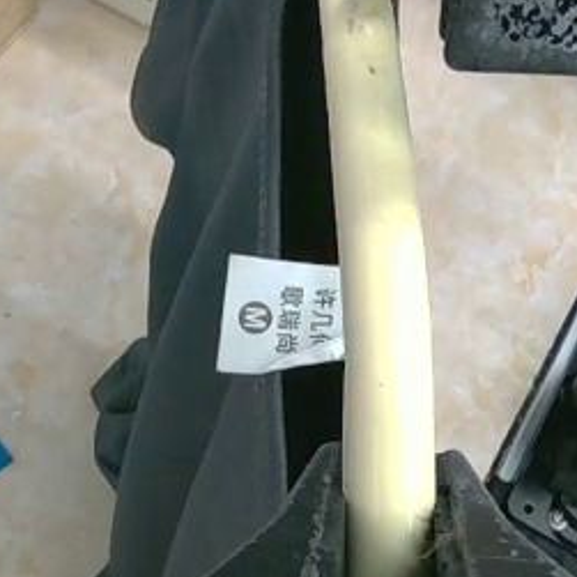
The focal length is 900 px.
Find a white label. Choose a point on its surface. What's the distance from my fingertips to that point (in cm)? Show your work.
Where the fingertips would meet: at (396, 473), depth ≈ 14.9 cm
White label: at (283, 309), depth ≈ 18.2 cm
Ahead = object depth - fingertip depth = 18.2 - 14.9 = 3.3 cm
Right of the fingertips ≈ -2.3 cm
Down from the fingertips ≈ -2.9 cm
Distance = √(ahead² + right² + down²) = √(3.3² + (-2.3)² + (-2.9)²) = 5.0 cm
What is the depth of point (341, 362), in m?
0.181
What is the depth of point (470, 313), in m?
0.622
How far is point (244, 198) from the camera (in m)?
0.192
